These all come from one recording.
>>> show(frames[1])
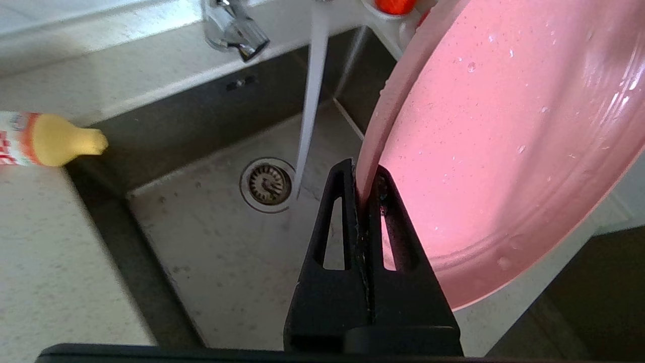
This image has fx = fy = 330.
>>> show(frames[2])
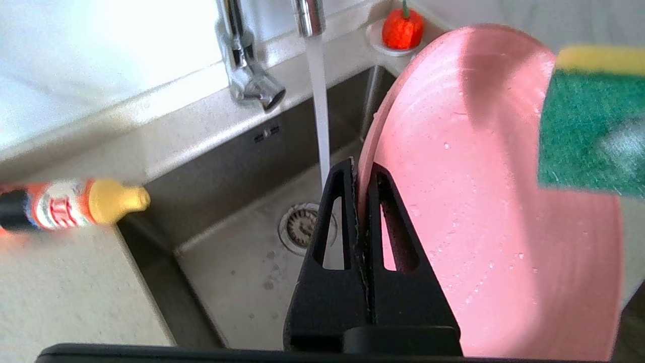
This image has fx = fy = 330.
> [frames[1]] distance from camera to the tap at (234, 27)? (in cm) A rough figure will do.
37 centimetres
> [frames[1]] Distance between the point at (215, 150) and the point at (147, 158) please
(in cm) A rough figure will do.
13 centimetres
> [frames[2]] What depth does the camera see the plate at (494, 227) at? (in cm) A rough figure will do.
22 centimetres
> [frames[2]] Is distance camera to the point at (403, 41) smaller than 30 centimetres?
No
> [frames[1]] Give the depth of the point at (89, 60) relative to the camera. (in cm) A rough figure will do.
37 centimetres
